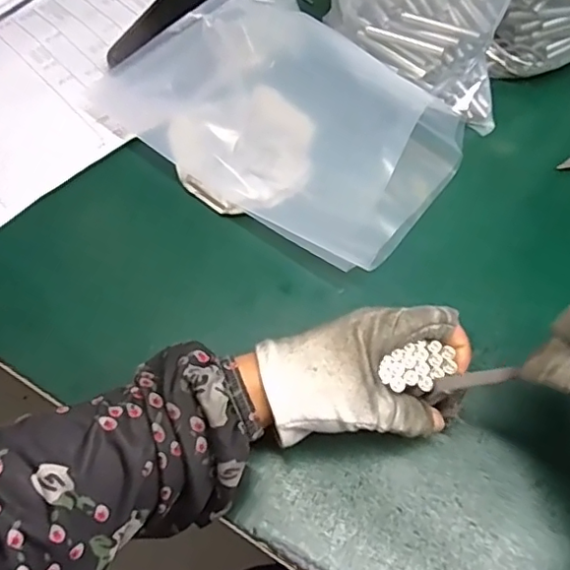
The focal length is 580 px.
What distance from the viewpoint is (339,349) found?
0.987 ft

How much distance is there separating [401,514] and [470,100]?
313mm

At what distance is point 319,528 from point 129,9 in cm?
47.2

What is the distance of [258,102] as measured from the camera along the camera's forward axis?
0.446 meters

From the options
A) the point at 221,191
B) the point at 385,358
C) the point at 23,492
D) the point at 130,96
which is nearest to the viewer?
the point at 23,492

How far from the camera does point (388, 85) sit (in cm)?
42.4

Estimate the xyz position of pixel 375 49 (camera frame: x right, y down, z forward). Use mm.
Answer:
(69, -177, 429)

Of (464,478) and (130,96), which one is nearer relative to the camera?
(464,478)

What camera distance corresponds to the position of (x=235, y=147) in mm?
435

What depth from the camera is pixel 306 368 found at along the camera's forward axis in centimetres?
29.8

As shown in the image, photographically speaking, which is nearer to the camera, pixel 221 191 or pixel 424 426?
pixel 424 426

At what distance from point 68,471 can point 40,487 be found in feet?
0.044

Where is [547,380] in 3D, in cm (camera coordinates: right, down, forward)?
(12.7, 4.6, 27.0)

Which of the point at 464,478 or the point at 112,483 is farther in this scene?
the point at 464,478

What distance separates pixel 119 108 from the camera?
476mm

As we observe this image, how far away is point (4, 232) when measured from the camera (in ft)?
1.428

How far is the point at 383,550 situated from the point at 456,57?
1.098 ft

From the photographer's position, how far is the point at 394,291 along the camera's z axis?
15.49 inches

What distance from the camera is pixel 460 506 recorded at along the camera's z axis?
1.049 ft

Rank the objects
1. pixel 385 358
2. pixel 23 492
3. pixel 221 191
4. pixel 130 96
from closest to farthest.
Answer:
pixel 23 492
pixel 385 358
pixel 221 191
pixel 130 96

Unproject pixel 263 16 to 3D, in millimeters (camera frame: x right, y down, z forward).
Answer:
(-16, -211, 455)

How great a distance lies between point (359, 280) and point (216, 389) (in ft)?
0.477

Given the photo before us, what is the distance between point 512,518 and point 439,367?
9.8 centimetres
